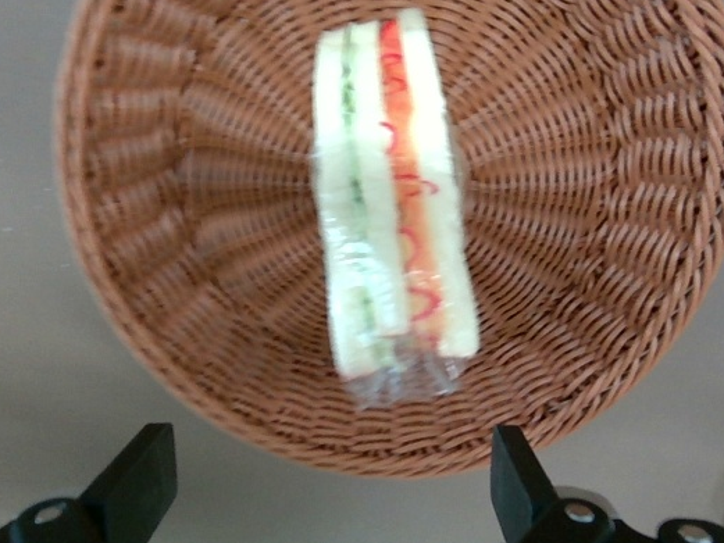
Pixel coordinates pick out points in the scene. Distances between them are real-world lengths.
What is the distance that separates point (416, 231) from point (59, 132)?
16.2 centimetres

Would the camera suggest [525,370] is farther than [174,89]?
Yes

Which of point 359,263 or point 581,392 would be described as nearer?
point 359,263

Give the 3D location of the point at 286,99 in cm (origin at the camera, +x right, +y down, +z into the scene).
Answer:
(-3.6, -8.3, 25.7)

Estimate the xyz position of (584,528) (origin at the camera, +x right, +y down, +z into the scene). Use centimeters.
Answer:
(4.1, 4.8, 9.9)

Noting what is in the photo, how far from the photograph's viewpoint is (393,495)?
0.35m

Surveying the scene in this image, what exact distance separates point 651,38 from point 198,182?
219 mm

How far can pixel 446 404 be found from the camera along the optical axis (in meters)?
0.29

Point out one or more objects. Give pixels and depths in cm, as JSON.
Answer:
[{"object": "basket", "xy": [598, 197], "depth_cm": 26.4}]

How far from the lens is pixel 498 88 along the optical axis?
0.809ft

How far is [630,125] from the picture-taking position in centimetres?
24.5

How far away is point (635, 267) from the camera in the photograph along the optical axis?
0.25 meters

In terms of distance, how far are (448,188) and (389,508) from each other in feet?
0.82

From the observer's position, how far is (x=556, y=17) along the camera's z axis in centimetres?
24.2

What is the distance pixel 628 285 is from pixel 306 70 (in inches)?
7.29

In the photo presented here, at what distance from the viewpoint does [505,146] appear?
25.5cm

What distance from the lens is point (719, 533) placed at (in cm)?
9.4

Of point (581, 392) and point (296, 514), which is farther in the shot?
point (296, 514)
